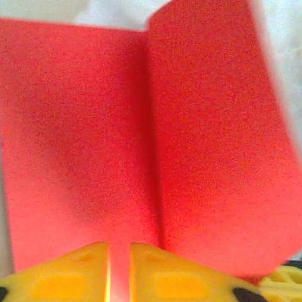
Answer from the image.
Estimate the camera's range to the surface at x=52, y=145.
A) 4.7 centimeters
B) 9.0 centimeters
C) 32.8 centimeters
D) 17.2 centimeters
B) 9.0 centimeters

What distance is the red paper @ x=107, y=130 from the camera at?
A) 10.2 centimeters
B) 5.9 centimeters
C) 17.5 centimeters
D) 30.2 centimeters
A) 10.2 centimeters

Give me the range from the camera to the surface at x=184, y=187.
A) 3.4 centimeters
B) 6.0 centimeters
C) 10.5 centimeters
C) 10.5 centimeters

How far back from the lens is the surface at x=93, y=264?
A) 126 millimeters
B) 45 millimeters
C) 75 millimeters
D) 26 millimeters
C) 75 millimeters

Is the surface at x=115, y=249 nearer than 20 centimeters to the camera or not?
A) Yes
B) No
A) Yes

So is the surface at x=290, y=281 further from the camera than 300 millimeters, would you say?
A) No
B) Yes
A) No

